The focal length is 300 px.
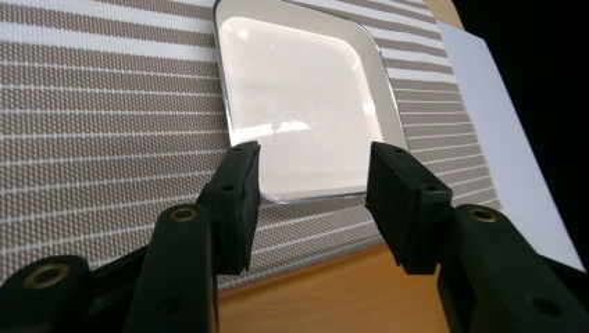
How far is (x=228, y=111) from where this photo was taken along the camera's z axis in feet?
0.568

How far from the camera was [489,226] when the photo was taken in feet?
0.228

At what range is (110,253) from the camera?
13.8cm

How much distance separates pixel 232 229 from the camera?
0.080 m

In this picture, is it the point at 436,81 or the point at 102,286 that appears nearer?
the point at 102,286

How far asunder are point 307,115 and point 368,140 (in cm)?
6.0

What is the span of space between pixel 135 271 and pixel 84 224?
0.088 meters

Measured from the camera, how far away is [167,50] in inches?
7.30

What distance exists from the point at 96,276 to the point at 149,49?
6.14 inches

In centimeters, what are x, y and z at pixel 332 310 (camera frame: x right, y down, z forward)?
(2.3, 8.8, 18.4)

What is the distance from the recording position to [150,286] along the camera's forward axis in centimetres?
5.3

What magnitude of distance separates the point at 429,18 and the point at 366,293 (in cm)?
33.3

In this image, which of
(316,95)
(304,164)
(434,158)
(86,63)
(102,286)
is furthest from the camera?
(434,158)

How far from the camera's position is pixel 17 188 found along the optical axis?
127 mm

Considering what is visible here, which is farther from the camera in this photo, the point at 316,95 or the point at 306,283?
the point at 316,95

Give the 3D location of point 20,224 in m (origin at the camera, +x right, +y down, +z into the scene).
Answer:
(-0.115, 0.024, 0.125)

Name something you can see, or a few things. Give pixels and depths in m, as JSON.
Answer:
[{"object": "dish", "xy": [299, 117], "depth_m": 0.218}]

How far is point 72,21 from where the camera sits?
0.160m
